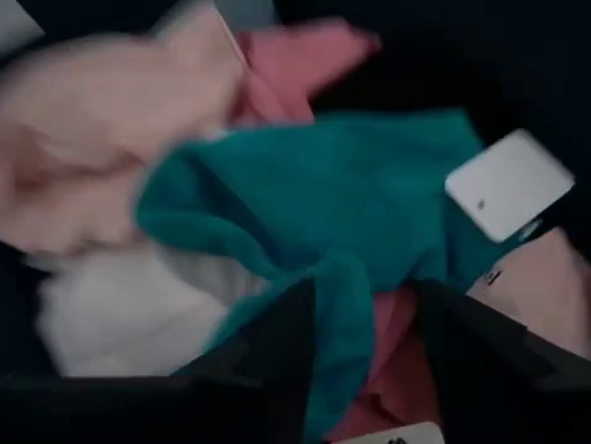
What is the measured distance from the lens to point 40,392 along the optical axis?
1.46 inches

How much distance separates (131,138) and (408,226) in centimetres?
13.7

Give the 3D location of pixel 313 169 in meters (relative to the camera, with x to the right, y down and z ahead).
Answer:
(0.007, -0.020, 0.155)

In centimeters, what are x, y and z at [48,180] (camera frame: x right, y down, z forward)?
(-11.6, -2.0, 19.8)

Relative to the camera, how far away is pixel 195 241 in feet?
0.48

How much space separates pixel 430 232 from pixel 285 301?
0.267ft

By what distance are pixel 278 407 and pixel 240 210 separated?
0.311 ft

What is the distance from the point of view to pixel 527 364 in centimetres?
5.7

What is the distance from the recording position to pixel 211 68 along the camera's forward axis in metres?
0.23

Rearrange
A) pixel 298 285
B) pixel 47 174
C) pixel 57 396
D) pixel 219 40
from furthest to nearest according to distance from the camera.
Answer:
pixel 219 40 > pixel 47 174 > pixel 298 285 > pixel 57 396

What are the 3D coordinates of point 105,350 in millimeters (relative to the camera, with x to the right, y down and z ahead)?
(-71, 48, 155)

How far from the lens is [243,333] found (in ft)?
0.24

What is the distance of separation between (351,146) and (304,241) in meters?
0.04

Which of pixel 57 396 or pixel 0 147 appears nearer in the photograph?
pixel 57 396

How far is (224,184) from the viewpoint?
0.497 ft

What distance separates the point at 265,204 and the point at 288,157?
21 mm

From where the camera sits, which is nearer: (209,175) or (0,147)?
(209,175)

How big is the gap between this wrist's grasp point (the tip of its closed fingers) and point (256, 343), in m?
0.05

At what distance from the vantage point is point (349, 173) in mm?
156

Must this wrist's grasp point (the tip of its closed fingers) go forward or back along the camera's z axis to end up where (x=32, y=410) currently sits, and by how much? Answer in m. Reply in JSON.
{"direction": "back", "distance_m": 0.070}

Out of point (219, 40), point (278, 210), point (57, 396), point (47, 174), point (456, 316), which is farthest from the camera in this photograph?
point (219, 40)

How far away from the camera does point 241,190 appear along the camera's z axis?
0.490 feet

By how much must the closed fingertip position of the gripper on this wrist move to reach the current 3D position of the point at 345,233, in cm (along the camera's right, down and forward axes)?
(-0.1, -1.5, 4.0)

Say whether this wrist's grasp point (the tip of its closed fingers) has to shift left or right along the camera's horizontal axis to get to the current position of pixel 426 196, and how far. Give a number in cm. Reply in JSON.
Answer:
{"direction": "right", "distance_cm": 3.1}

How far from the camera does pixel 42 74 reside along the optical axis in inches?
8.08

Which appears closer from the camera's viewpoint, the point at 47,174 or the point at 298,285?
the point at 298,285

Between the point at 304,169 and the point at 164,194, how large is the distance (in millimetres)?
54
